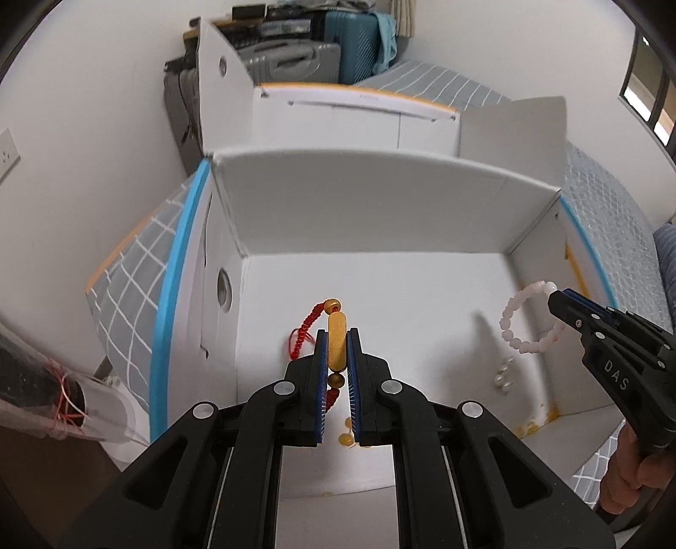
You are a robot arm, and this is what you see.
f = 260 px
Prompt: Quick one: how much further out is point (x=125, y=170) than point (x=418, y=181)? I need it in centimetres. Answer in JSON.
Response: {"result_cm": 26.7}

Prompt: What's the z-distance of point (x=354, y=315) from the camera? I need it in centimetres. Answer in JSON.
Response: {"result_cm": 22.8}

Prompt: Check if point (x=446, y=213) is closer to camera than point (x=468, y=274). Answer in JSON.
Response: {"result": true}

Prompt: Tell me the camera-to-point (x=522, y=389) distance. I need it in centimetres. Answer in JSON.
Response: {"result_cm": 19.9}

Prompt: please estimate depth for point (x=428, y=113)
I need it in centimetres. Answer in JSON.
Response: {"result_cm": 34.7}

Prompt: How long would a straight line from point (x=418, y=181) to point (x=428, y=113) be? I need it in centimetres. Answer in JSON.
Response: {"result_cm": 26.9}

